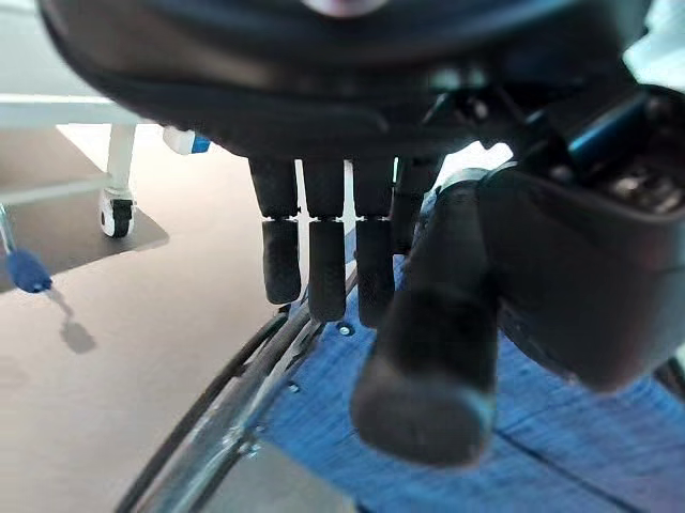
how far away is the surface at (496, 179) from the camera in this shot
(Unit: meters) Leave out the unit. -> 0.062
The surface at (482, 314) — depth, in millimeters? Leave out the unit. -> 83
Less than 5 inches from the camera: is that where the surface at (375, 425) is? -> Yes
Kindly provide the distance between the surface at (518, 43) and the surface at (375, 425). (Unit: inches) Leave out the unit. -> 3.1
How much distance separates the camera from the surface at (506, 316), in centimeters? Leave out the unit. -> 7.9
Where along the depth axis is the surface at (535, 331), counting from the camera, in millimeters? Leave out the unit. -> 72
